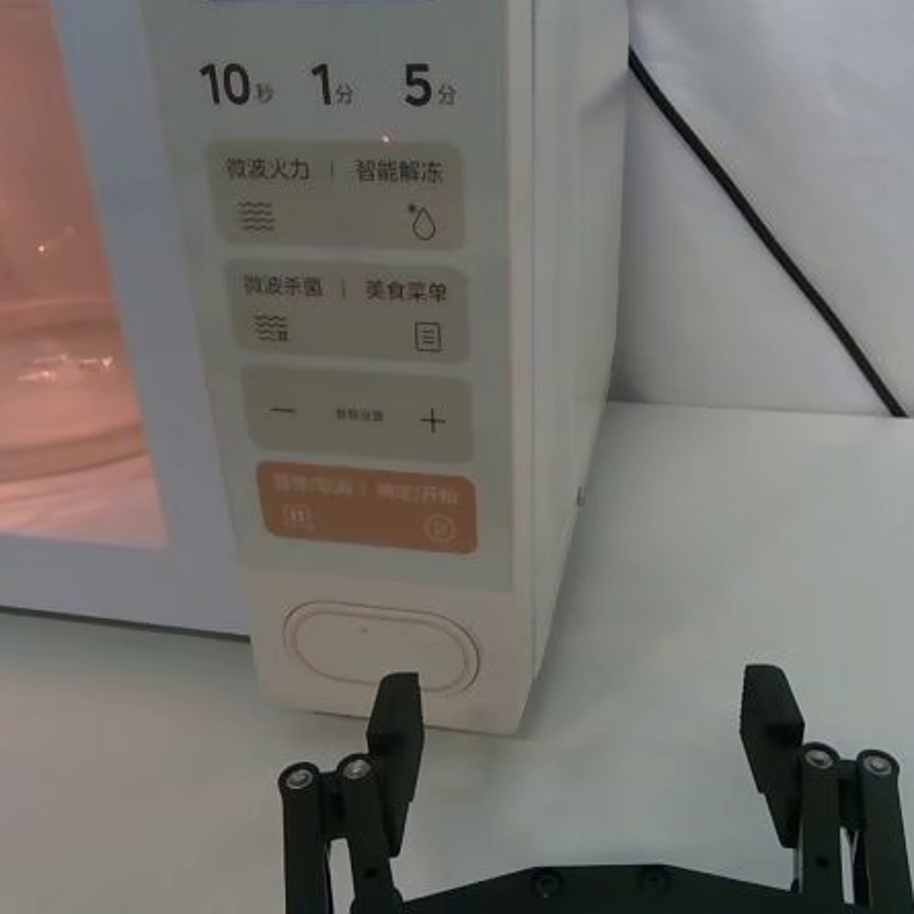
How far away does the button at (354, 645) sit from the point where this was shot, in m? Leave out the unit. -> 0.231
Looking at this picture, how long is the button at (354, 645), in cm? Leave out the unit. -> 5.7
